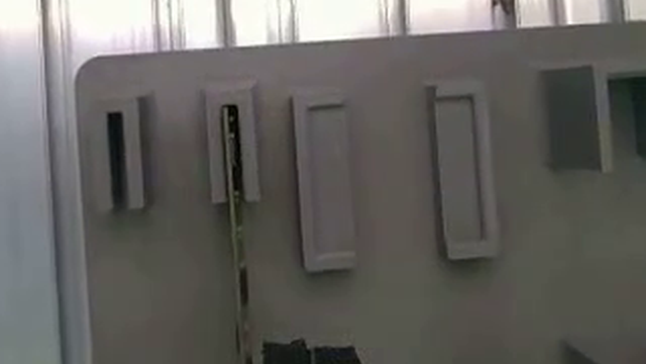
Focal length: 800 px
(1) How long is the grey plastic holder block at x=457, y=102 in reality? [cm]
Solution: 5.8
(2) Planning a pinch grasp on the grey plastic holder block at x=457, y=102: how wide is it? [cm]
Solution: 1.8
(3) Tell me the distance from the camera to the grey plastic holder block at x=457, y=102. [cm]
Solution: 26.7
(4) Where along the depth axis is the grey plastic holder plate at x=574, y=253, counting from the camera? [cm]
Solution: 27.5
